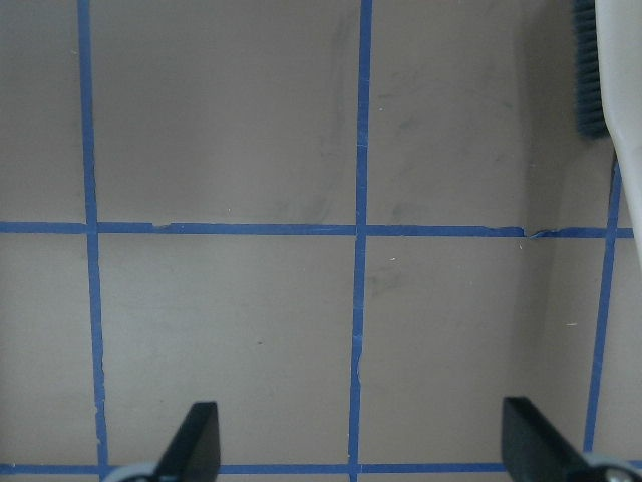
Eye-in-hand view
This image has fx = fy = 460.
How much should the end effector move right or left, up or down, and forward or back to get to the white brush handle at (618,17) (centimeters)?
right by 21.8 centimeters, then up by 21.4 centimeters, then forward by 21.9 centimeters

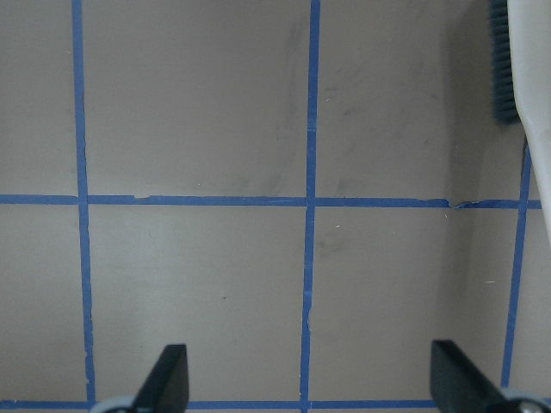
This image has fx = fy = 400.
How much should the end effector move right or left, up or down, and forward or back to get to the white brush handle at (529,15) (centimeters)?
right by 22.0 centimeters, then up by 21.6 centimeters, then forward by 22.4 centimeters

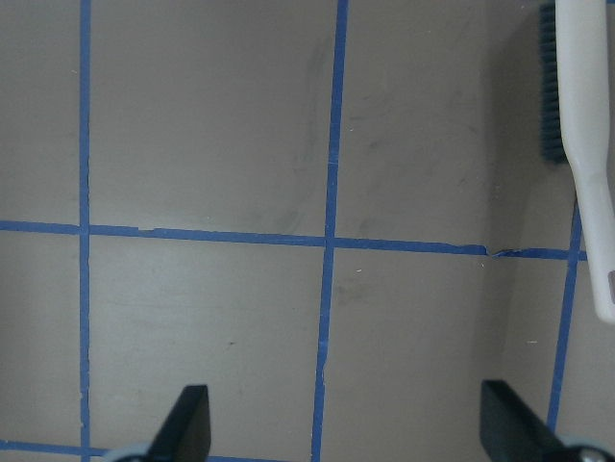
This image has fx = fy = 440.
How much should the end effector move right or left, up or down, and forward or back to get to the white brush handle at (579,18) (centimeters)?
right by 20.5 centimeters, then up by 21.0 centimeters, then forward by 21.3 centimeters

